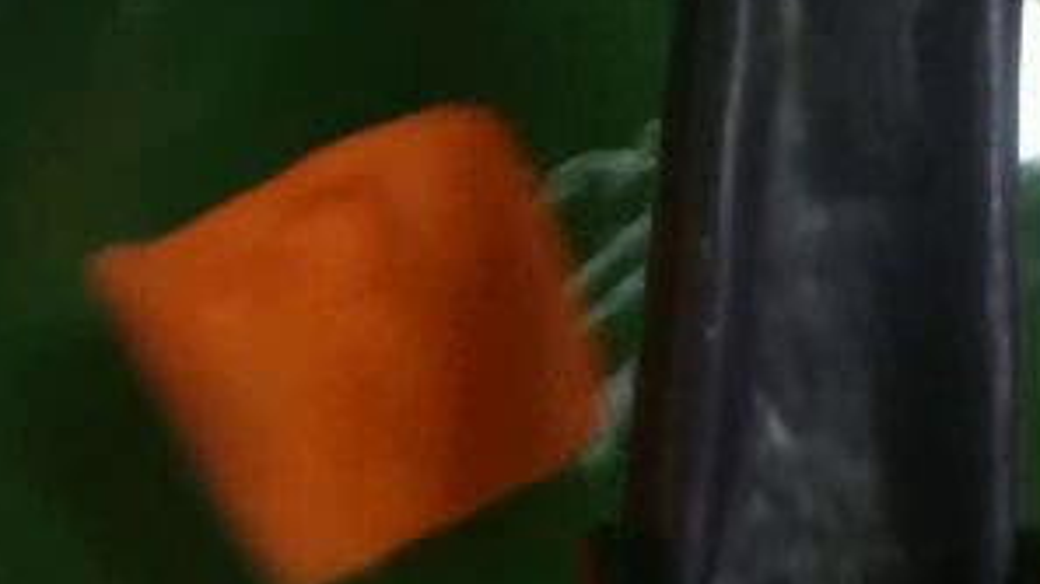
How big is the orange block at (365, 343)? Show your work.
Real size ≈ 5.1 cm
Opposite edges: (187, 432), (566, 243)
Size in the image = √((566 − 187)² + (432 − 243)²) = 424 px
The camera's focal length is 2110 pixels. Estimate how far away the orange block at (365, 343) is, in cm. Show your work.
Depth = focal length × real size / size in the image = 2110 × 5.1 / 424 = 25.4 cm
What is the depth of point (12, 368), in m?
0.283
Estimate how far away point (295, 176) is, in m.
0.246
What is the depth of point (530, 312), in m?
0.255
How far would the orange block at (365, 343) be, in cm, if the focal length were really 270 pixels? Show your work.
Depth = focal length × real size / size in the image = 270 × 5.1 / 424 = 3.2 cm
